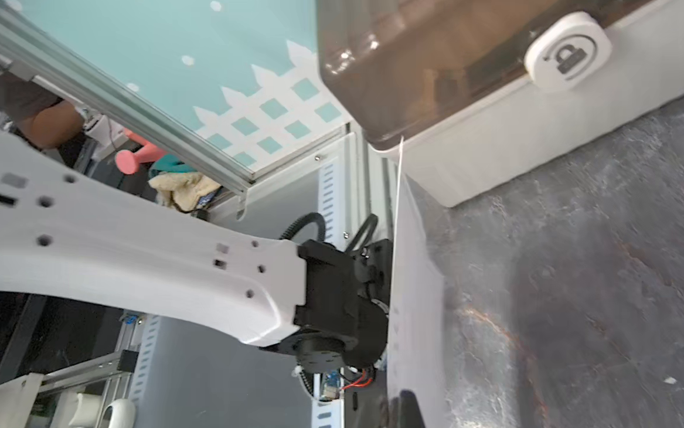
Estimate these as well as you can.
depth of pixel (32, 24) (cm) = 49.0
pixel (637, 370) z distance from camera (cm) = 26.5
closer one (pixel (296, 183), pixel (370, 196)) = pixel (370, 196)
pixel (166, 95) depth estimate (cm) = 56.9
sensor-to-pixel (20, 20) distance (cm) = 48.6
